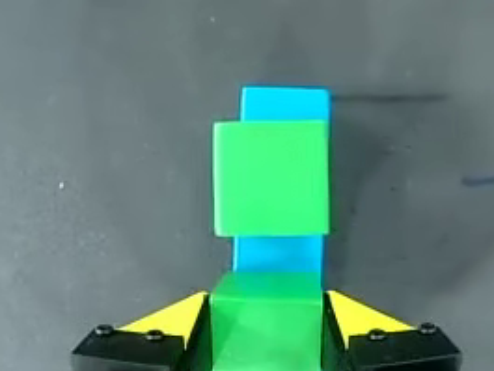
Q1. Judging by the image, how wide do you think the green cube at pixel (x=271, y=163) is? (in inches)
A1. 1.1 in

Q2. Give the depth of the green cube at pixel (x=271, y=163) relative to the camera. (in inches)
A2. 4.0 in

